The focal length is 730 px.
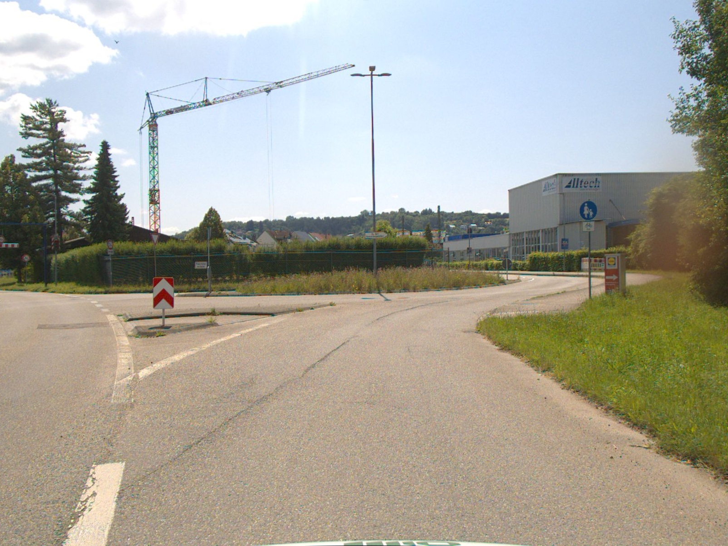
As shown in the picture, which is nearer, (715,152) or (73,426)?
(73,426)

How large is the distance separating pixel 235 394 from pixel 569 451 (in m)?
4.27

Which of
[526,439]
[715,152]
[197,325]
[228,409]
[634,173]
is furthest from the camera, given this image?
[634,173]

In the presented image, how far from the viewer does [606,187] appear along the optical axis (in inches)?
2907

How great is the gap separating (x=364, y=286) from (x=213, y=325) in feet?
52.6

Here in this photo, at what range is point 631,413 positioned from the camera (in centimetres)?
748

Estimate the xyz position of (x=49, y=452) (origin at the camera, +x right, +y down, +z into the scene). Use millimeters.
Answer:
(-2627, 1429, 6139)

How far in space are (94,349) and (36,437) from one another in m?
8.25

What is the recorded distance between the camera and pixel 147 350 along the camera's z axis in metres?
14.2

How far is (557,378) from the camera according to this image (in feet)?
33.8

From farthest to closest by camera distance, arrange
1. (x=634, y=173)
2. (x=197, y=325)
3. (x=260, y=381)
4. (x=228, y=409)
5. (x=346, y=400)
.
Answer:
1. (x=634, y=173)
2. (x=197, y=325)
3. (x=260, y=381)
4. (x=346, y=400)
5. (x=228, y=409)

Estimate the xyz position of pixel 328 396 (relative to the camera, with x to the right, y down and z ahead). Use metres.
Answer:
(-0.43, 1.43, 8.92)

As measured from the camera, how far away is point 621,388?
793cm

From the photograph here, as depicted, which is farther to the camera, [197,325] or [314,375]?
[197,325]

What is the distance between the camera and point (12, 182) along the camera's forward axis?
75287mm

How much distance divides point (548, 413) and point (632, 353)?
156 inches

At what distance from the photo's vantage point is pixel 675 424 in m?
6.47

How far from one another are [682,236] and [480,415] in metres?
21.8

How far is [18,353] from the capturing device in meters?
14.0

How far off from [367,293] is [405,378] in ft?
78.4

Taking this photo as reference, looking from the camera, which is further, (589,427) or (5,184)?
(5,184)

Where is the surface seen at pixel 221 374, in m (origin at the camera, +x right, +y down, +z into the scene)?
(-2.08, 1.42, 10.74)

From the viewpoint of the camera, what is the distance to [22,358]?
1310cm
